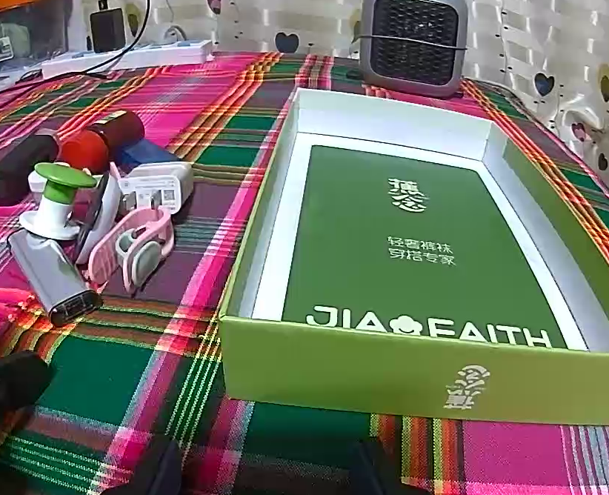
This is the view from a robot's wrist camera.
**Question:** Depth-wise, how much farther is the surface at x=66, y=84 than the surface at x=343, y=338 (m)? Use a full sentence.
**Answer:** The surface at x=66, y=84 is farther from the camera than the surface at x=343, y=338 by 0.403 meters.

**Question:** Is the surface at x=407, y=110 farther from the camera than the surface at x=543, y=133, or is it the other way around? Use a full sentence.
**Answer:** Seen from the camera, of the surface at x=407, y=110 and the surface at x=543, y=133 the further one is the surface at x=543, y=133.

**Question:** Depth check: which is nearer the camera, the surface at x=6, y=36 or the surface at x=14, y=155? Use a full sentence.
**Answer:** For the surface at x=6, y=36 versus the surface at x=14, y=155, closer to the camera is the surface at x=14, y=155.

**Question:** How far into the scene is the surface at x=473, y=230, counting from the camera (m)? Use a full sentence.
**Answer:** The camera's distance to the surface at x=473, y=230 comes out to 0.235 meters.

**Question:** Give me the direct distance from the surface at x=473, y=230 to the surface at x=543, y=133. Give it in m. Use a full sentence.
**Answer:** Taking depth into account, the surface at x=473, y=230 and the surface at x=543, y=133 are 0.312 meters apart.

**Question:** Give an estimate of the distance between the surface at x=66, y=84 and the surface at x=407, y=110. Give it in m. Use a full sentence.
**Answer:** The segment joining the surface at x=66, y=84 and the surface at x=407, y=110 has a length of 0.449 meters.

